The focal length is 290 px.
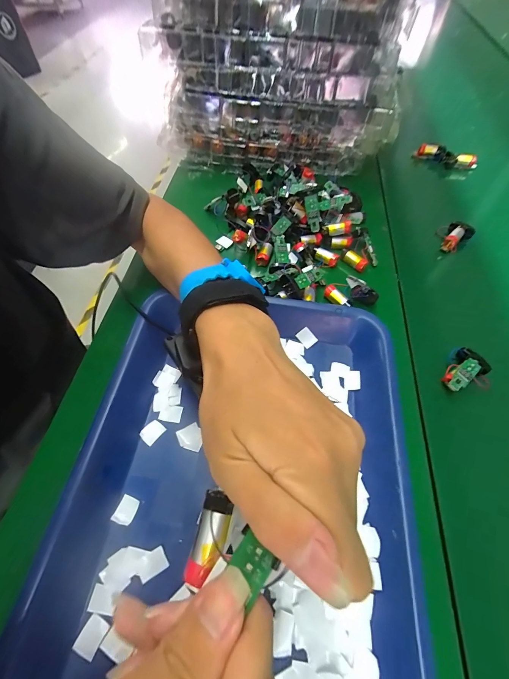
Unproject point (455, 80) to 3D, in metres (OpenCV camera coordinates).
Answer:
(0.477, -0.615, 0.699)

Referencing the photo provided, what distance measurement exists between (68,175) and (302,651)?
0.379 m

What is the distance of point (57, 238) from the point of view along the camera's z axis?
0.244m

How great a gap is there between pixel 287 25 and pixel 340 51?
3.26 inches

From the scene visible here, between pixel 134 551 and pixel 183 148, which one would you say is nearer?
pixel 134 551

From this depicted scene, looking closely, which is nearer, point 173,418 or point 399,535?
point 399,535

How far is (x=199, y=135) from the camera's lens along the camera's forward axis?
447 millimetres

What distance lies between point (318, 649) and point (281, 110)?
0.557 metres

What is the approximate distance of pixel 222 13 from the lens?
361 mm

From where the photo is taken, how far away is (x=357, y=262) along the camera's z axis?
377 millimetres

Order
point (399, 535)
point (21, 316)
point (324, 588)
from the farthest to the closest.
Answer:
1. point (21, 316)
2. point (399, 535)
3. point (324, 588)

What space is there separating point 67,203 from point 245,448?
240 millimetres

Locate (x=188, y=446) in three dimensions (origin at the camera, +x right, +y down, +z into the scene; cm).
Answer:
(-5.8, 9.3, 25.6)

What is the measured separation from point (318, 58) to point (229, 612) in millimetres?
517

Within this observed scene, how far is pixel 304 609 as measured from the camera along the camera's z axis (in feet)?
0.655

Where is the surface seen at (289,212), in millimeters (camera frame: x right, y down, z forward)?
(45, -163, 377)

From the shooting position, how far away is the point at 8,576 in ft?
0.719

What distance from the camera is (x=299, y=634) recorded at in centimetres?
19.4

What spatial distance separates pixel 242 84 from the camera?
15.58 inches

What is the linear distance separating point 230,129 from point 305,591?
0.545 m

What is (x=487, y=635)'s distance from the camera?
0.334m

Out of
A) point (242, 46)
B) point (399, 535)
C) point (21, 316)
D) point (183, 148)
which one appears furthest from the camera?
point (183, 148)
